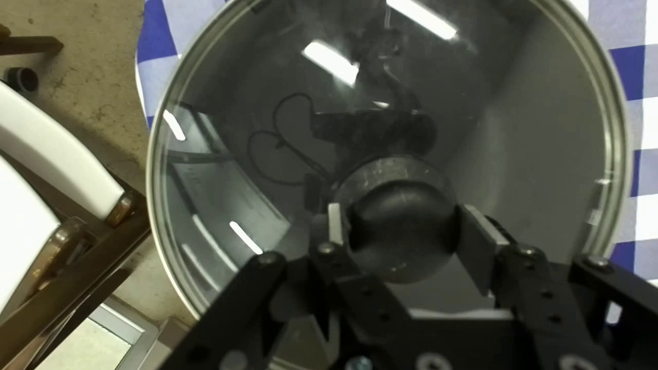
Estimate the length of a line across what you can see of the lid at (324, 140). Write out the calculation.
Physical size ≈ 24.0 cm
Endpoints: (149, 166), (619, 99)
Size in the image = √((619 − 149)² + (166 − 99)²) = 475 px
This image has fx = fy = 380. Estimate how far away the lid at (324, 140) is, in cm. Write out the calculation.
Depth = focal length × physical size ÷ size in the image = 380 × 24.0 ÷ 475 = 19.2 cm
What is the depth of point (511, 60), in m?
0.187
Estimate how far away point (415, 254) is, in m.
0.155
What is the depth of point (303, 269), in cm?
12.2
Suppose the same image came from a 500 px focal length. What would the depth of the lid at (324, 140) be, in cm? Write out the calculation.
Depth = focal length × physical size ÷ size in the image = 500 × 24.0 ÷ 475 = 25.3 cm
